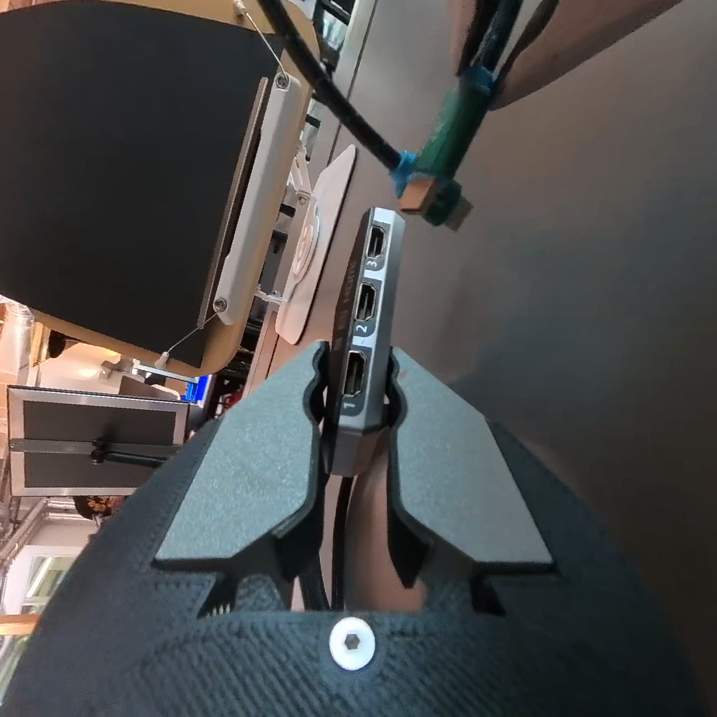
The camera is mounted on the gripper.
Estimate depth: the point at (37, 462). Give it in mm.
731 mm

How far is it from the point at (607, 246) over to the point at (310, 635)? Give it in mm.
132 mm

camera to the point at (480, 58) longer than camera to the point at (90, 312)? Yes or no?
No

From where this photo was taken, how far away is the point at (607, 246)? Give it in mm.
120 mm

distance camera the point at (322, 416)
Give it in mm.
117 mm

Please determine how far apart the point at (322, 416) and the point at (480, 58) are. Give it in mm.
109 mm

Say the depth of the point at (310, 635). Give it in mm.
48 mm

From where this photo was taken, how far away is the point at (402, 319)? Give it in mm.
227 mm

